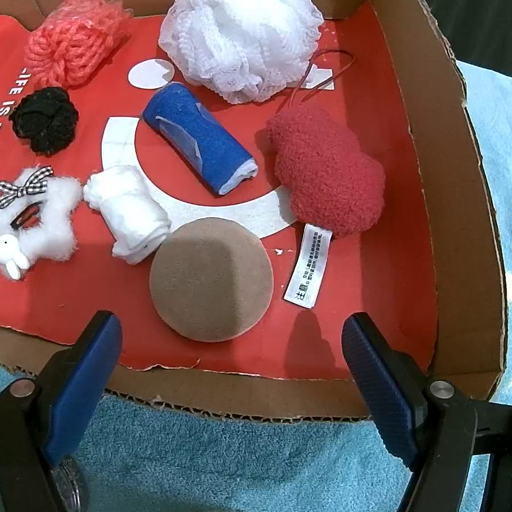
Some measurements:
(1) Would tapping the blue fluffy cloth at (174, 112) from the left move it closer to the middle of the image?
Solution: Yes
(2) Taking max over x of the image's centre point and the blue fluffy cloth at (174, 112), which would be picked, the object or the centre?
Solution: The centre
